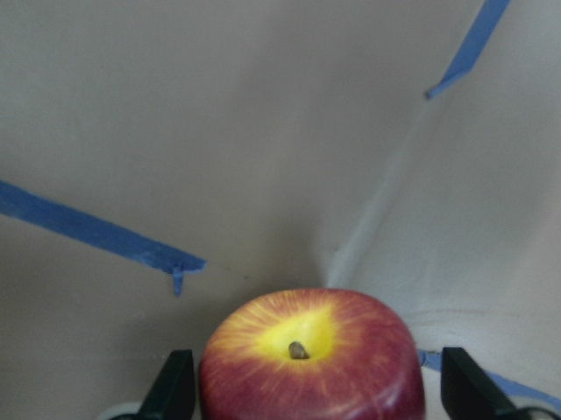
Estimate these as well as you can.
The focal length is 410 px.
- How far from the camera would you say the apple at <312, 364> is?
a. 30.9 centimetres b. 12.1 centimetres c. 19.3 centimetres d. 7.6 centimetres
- b
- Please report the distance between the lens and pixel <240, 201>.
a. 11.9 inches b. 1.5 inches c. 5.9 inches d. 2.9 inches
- c
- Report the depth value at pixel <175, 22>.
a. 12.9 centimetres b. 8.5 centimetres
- a
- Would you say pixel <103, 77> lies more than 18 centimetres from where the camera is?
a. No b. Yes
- a
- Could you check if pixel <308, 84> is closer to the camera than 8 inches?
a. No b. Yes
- b
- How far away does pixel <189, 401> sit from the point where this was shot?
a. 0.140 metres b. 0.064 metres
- a
